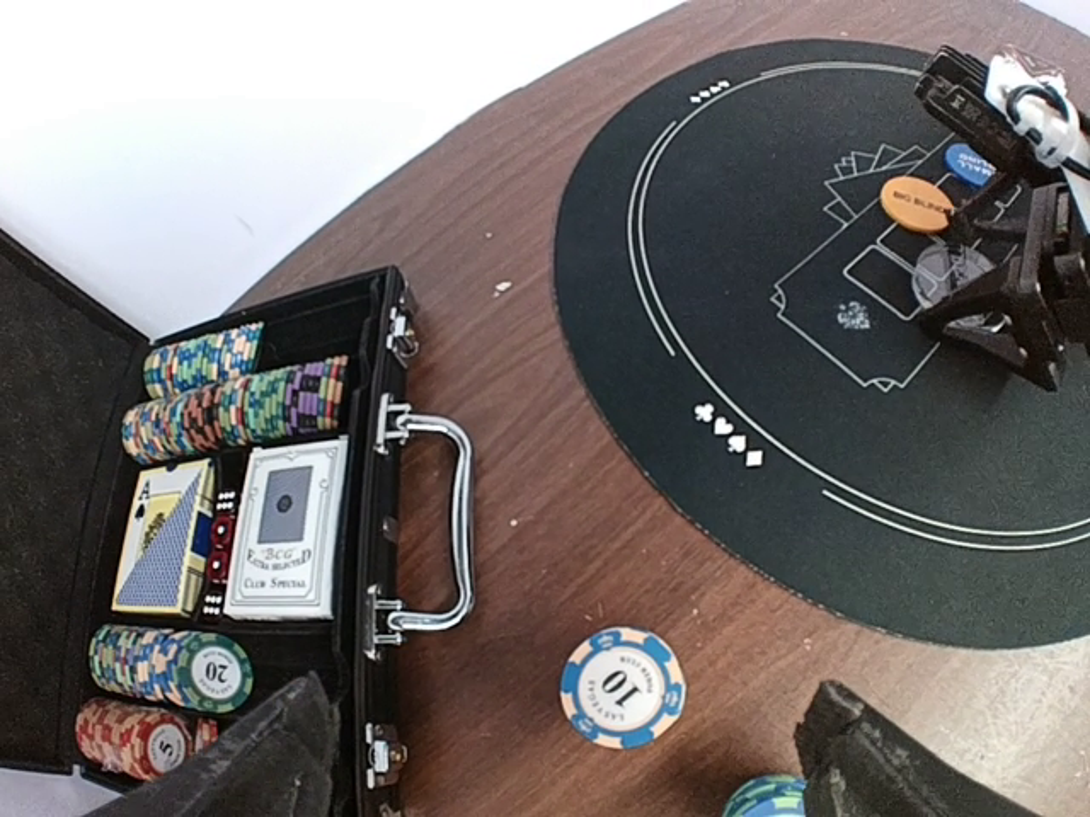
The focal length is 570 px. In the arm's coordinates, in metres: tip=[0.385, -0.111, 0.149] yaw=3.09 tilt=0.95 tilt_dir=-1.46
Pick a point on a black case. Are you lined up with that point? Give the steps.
Black case: at (74, 358)
Going straight down, the gripper lands at: (625, 718)
Gap right in the image ~ -0.336 m
Gap up in the image ~ 0.172 m
Image right, in the arm's axes = (cos(yaw), sin(yaw)) = (cos(3.09), sin(3.09)) = (-0.999, 0.052)
Image up, in the arm's axes = (-sin(yaw), cos(yaw)) = (-0.052, -0.999)
Move = gap right * image right + gap up * image up = -0.336 * (-0.999, 0.052) + 0.172 * (-0.052, -0.999) = (0.327, -0.189) m
Target = tip + move = (0.385, -0.111) + (0.327, -0.189) = (0.712, -0.300) m
Distance to move = sqrt(0.327**2 + (-0.189)**2) = 0.378 m
Lined up (within 0.02 m)? 0.378 >= 0.02, so no
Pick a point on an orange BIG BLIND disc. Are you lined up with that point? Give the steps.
Orange BIG BLIND disc: at (913, 203)
Going straight down, the gripper lands at: (625, 718)
Gap right in the image ~ 0.190 m
Gap up in the image ~ 0.262 m
Image right, in the arm's axes = (cos(yaw), sin(yaw)) = (cos(3.09), sin(3.09)) = (-0.999, 0.052)
Image up, in the arm's axes = (-sin(yaw), cos(yaw)) = (-0.052, -0.999)
Move = gap right * image right + gap up * image up = 0.190 * (-0.999, 0.052) + 0.262 * (-0.052, -0.999) = (-0.203, -0.252) m
Target = tip + move = (0.385, -0.111) + (-0.203, -0.252) = (0.182, -0.363) m
Distance to move = sqrt((-0.203)**2 + (-0.252)**2) = 0.324 m
Lined up (within 0.02 m)? 0.324 >= 0.02, so no
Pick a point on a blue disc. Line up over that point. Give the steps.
Blue disc: at (966, 162)
Going straight down, the gripper lands at: (625, 718)
Gap right in the image ~ 0.253 m
Gap up in the image ~ 0.306 m
Image right, in the arm's axes = (cos(yaw), sin(yaw)) = (cos(3.09), sin(3.09)) = (-0.999, 0.052)
Image up, in the arm's axes = (-sin(yaw), cos(yaw)) = (-0.052, -0.999)
Move = gap right * image right + gap up * image up = 0.253 * (-0.999, 0.052) + 0.306 * (-0.052, -0.999) = (-0.269, -0.293) m
Target = tip + move = (0.385, -0.111) + (-0.269, -0.293) = (0.116, -0.404) m
Distance to move = sqrt((-0.269)**2 + (-0.293)**2) = 0.398 m
Lined up before the move (within 0.02 m)? 0.398 >= 0.02, so no
